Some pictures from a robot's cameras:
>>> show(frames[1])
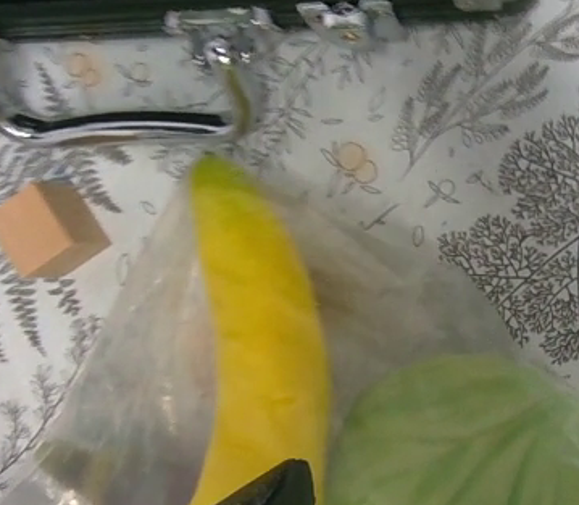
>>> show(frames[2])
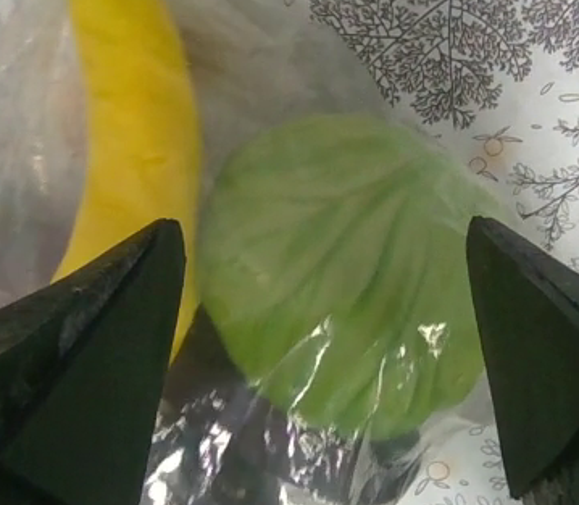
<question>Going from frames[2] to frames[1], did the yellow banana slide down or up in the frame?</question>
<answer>Down</answer>
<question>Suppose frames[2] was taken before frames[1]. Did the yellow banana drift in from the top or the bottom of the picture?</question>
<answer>The top</answer>
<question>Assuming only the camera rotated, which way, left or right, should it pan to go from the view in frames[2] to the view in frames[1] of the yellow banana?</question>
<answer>Left</answer>
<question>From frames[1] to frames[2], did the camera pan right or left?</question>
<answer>Right</answer>
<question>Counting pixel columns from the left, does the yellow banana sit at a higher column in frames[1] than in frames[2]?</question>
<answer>Yes</answer>
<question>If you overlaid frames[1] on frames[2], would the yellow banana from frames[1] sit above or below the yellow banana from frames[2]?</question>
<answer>Below</answer>
